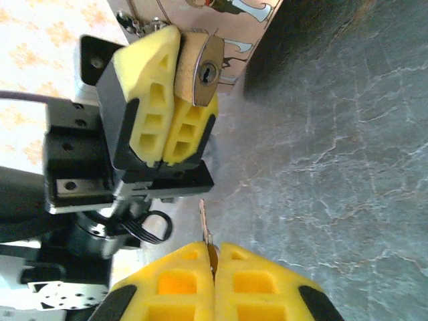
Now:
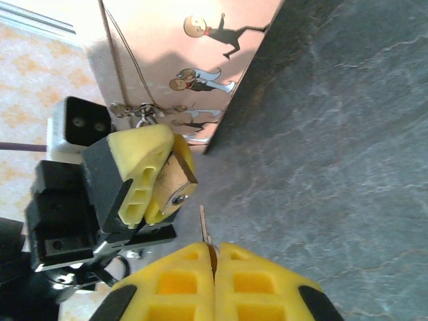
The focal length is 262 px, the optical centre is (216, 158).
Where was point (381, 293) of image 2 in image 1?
out of view
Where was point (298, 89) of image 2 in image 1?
out of view
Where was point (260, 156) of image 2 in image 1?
[354, 104]
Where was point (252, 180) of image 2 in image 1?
[332, 139]
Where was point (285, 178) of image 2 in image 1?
[401, 145]
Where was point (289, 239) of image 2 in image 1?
[390, 246]
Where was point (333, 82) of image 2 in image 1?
out of view
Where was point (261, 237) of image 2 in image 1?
[333, 227]
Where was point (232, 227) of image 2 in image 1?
[286, 199]
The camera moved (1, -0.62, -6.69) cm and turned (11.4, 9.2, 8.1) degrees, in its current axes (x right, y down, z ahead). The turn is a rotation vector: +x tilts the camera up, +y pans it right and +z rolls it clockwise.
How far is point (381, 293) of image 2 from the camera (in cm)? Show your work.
Same point in image 1: out of view, so can't triangulate
Depth: about 12.0 cm
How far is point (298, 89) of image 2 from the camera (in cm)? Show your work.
Same point in image 1: out of view, so can't triangulate
Depth: about 18.4 cm
